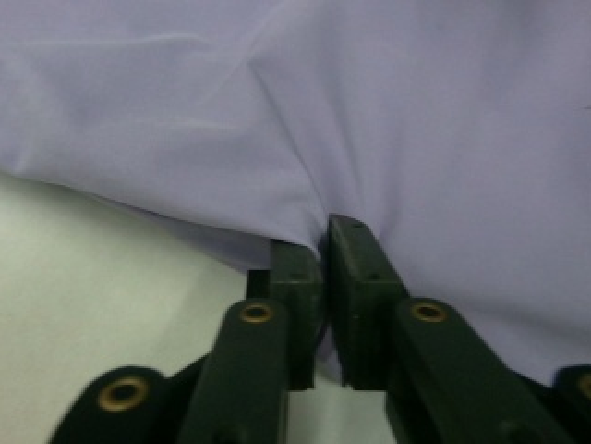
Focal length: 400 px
Q: How far is the spot at pixel x=442, y=169 from where the picture was taken, in centimetres? Tell me briefly.
A: Estimated at 11.5 cm.
Q: i need the depth for the spot at pixel x=56, y=130
I need it in centimetres. Tell me briefly.
A: Around 9.6 cm.
Q: which of the spot at pixel x=117, y=385 and the spot at pixel x=501, y=256 does the camera see from farther away
Answer in a sentence.
A: That's the spot at pixel x=501, y=256.
Q: Let me know the depth of the spot at pixel x=481, y=363. I need it in centimetres. Tell me briefly.
A: 5.7 cm, roughly.
Q: Estimate how far from the lens the spot at pixel x=349, y=86 is. I need it in centimetres. Tell me briefly.
A: Depth: 12.4 cm.
Q: Is the gap between the camera and the spot at pixel x=383, y=269 smaller than 20 cm?
A: yes
